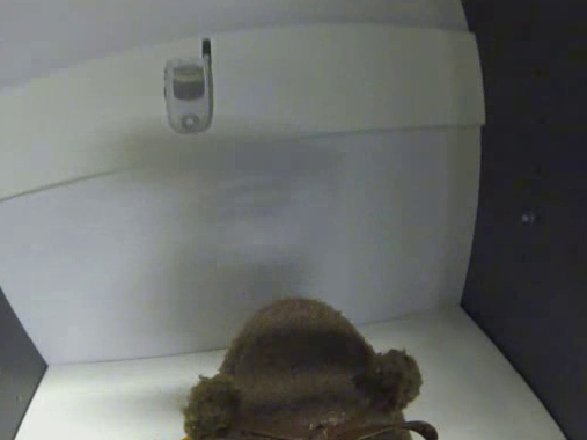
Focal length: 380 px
ok so the flip phone seen at [189, 93] and the spot at [394, 152], which one is further away from the camera in this shot

spot at [394, 152]

Let me know the depth of the white shoe cabinet seen at [217, 277]. Answer in inches. Digits only.

9.0

camera to the white horizontal rail seen at [332, 92] distance pls
Answer in inches. Digits only.

7.7

Compare the depth of the spot at [499, 72] and the spot at [17, 27]; which is closer to the camera?

spot at [17, 27]

Work out how far the spot at [516, 325] is from the camera's viewpoint. Answer in inches. Digits only.

8.4

